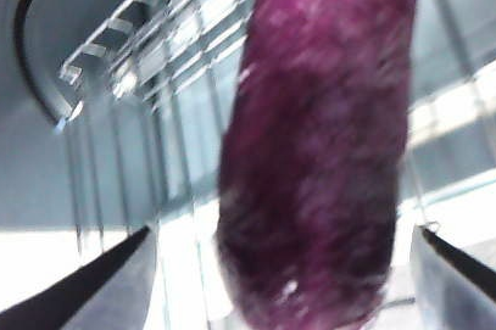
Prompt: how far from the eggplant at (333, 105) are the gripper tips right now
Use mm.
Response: 38

